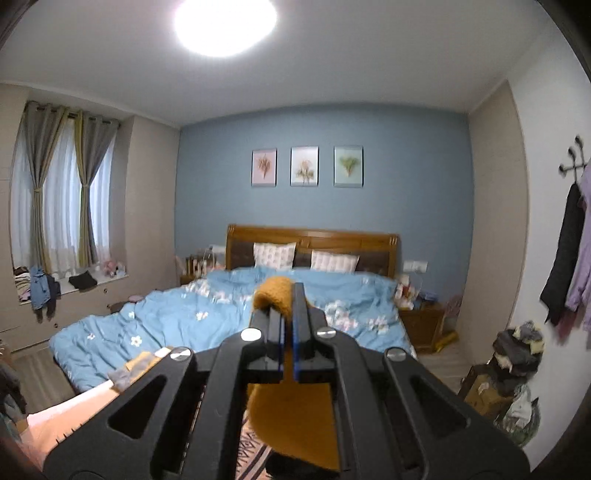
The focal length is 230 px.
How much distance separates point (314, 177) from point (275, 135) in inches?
25.90

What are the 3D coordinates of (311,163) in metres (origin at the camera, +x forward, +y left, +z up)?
(2.250, -0.263, 0.703)

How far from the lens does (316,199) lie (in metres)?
2.267

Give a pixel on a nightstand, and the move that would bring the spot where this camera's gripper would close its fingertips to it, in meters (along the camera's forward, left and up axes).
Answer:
(425,324), offset (1.452, -1.205, -0.762)

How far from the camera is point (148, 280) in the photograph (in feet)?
8.108

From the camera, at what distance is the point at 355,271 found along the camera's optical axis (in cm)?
205.1

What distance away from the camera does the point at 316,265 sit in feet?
6.672

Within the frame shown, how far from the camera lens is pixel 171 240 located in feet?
9.446

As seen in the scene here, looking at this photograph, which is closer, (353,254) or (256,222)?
(353,254)

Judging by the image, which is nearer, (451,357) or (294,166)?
(451,357)

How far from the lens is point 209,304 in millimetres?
1327

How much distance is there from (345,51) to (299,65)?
0.414 meters

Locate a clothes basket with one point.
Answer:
(513, 369)

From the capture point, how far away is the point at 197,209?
9.087 feet

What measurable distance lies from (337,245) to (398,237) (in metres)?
0.626

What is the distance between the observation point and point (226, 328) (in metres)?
1.052

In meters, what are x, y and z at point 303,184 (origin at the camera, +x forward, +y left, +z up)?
(2.298, -0.176, 0.492)

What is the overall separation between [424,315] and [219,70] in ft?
8.959

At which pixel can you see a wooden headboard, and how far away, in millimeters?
(314, 240), 2222 millimeters
